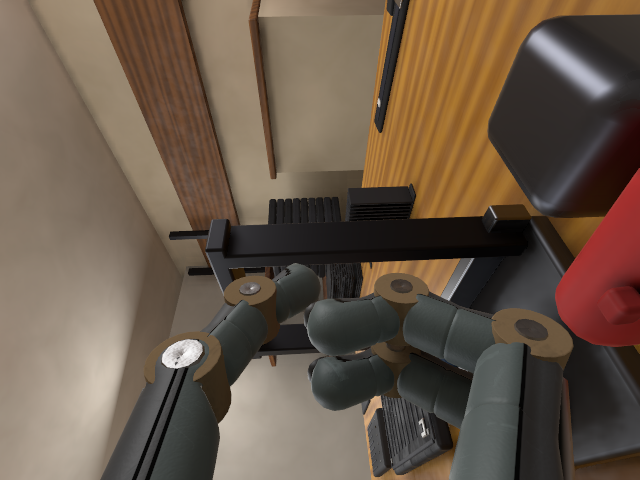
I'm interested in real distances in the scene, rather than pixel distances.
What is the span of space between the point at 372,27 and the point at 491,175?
1.517 meters

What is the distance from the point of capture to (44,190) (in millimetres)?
1731

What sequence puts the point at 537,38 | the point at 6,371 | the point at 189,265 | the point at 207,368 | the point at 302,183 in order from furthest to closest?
the point at 189,265 → the point at 302,183 → the point at 6,371 → the point at 537,38 → the point at 207,368

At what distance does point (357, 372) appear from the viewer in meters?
0.087

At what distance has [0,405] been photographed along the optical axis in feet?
4.724

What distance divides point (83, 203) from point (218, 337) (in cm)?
240.9

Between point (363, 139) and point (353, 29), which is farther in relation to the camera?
point (363, 139)

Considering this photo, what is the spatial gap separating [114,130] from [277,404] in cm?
226.9

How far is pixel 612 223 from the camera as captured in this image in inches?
4.08

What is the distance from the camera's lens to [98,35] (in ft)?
5.925

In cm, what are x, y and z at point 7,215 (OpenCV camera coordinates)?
(-139.7, -11.0, 151.1)

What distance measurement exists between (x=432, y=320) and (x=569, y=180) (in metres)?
0.109

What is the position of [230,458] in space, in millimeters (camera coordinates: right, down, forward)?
(-628, 1533, 2371)

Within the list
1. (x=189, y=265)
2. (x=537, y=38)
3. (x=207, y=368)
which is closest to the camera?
(x=207, y=368)

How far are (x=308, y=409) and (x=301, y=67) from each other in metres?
2.333

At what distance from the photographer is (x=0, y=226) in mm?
1474

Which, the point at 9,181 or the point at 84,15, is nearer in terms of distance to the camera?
the point at 9,181

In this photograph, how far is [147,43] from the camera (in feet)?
5.858

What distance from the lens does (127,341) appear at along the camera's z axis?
96.66 inches

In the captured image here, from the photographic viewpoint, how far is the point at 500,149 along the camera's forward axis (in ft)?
0.595

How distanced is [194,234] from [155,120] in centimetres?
97.0

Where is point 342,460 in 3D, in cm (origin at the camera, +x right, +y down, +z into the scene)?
(15.7, 154.3, 236.6)

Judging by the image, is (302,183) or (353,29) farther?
(302,183)
